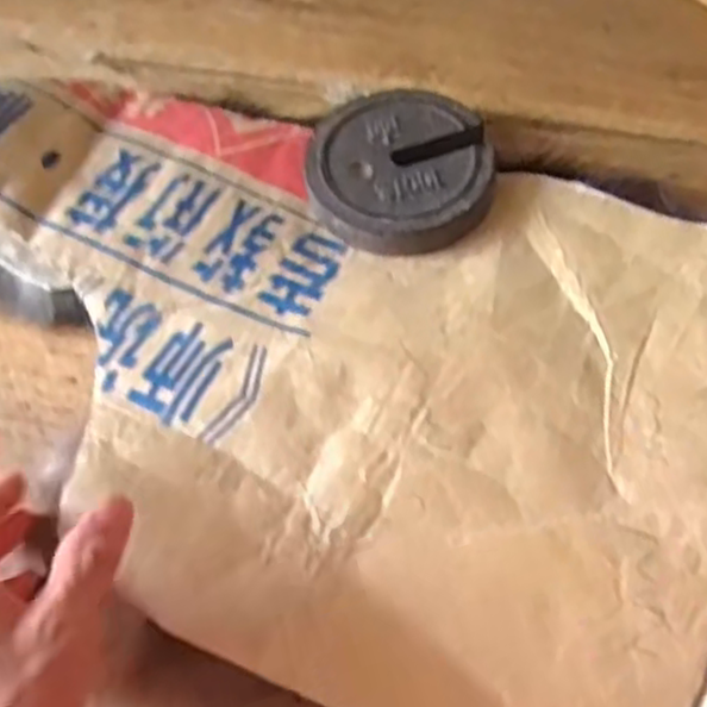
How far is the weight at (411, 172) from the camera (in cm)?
46.0
